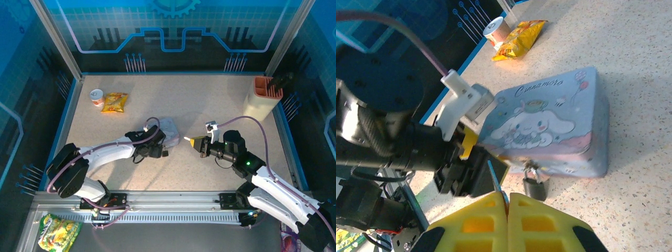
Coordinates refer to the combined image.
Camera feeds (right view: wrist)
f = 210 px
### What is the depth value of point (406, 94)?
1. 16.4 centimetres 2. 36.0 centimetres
1

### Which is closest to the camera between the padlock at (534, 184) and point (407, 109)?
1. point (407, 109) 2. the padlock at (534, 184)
1

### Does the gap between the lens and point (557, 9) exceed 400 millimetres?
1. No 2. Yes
2

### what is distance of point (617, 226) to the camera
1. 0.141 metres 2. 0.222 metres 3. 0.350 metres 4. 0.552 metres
2

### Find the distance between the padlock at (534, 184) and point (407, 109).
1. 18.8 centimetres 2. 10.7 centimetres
1

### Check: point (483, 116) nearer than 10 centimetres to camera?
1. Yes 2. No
2

